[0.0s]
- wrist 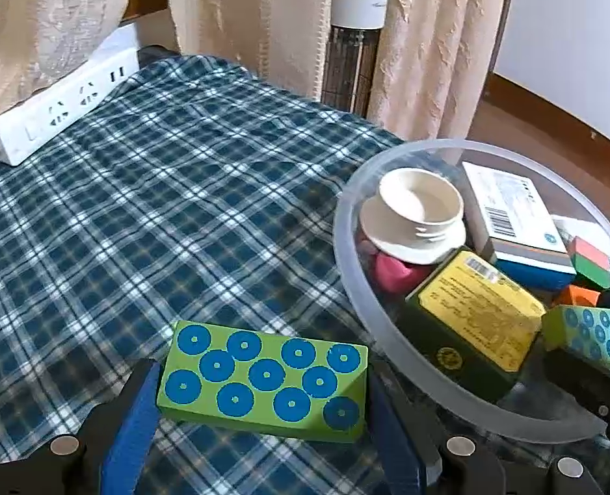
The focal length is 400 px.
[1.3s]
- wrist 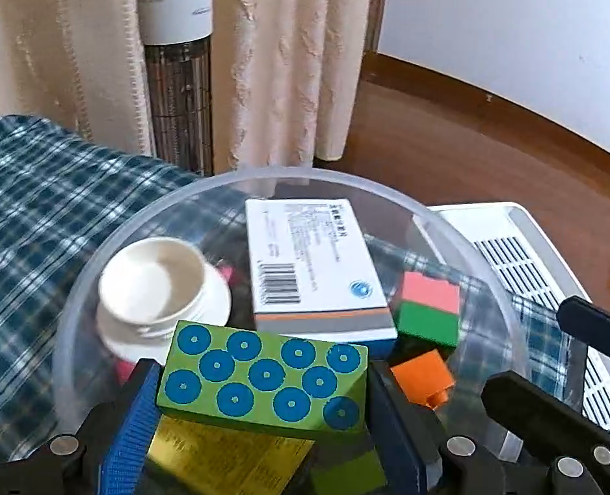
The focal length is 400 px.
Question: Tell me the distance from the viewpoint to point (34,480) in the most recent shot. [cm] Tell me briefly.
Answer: Depth: 5.6 centimeters.

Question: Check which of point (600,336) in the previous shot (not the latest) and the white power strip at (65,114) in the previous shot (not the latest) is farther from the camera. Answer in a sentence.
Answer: The white power strip at (65,114) in the previous shot (not the latest) sits farther back.

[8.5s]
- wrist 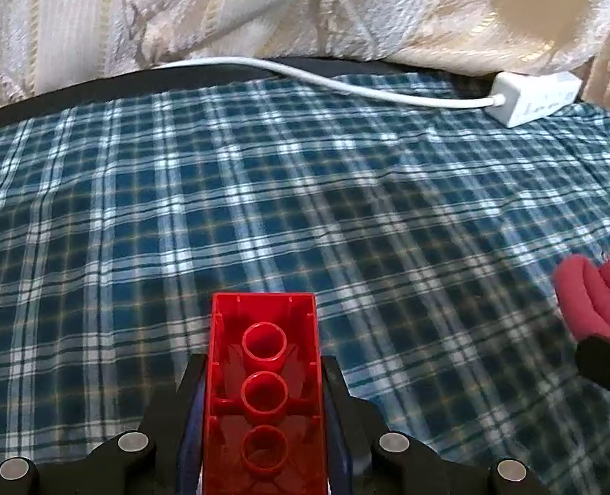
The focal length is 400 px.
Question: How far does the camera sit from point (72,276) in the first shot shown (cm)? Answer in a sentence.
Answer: I'd estimate 21.6 centimeters.

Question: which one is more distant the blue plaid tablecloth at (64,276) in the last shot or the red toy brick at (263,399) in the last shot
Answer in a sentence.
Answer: I think the blue plaid tablecloth.

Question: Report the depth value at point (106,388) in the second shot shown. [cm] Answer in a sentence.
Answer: Point (106,388) in the second shot shown sits about 15.7 centimeters away.

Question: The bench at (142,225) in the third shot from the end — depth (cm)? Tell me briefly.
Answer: 24.9 centimeters from the camera.

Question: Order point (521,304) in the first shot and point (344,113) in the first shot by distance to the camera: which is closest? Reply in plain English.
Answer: Point (521,304) in the first shot, by the look of it.

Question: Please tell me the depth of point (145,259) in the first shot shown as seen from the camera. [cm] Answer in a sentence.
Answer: It's roughly 22.8 centimeters from the lens.

